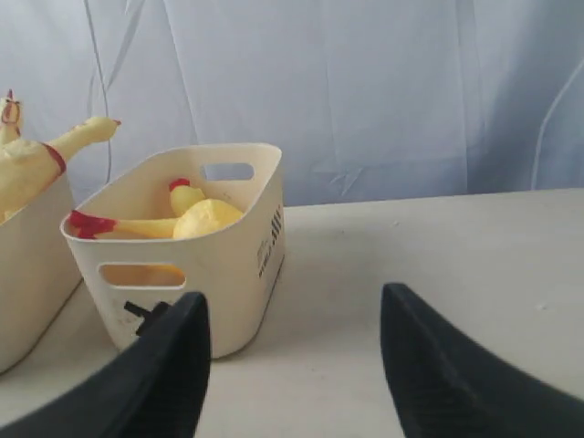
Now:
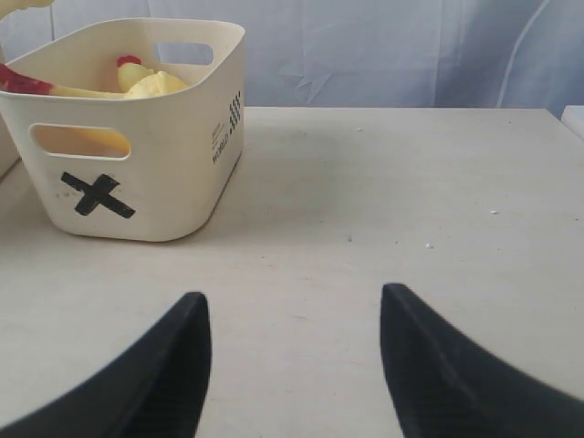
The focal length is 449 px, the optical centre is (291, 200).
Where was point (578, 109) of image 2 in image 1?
out of view
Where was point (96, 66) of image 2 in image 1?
[151, 192]
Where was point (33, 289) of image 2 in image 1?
hidden
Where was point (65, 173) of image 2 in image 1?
[127, 302]
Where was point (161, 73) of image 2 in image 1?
[209, 200]
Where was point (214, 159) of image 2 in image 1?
[260, 274]
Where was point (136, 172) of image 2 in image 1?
hidden
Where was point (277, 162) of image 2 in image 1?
[319, 265]
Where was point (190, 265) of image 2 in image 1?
[243, 383]
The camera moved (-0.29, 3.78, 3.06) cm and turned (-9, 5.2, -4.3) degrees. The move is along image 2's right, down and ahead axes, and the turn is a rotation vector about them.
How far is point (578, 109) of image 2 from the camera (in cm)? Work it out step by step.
Same point in image 1: out of view, so can't triangulate
Estimated depth ≈ 62.9 cm
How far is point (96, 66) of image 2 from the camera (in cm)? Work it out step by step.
Same point in image 1: (151, 192)
Lens distortion: small
Corrected for the turn = (151, 192) rotated by (9, -5.2, 4.3) degrees = (106, 106)
Disparity in y = 106 - 66 = 40 px
Pixels from centre = 106 - 200 = -94 px
Depth = (focal length × move down - pixels from centre × move ahead) / disparity = (449 × 3.78 - (-94) × 3.06) / 40 = (1697.22 - (-287.64)) / 40 = 1984.86 / 40 = 49.6 cm
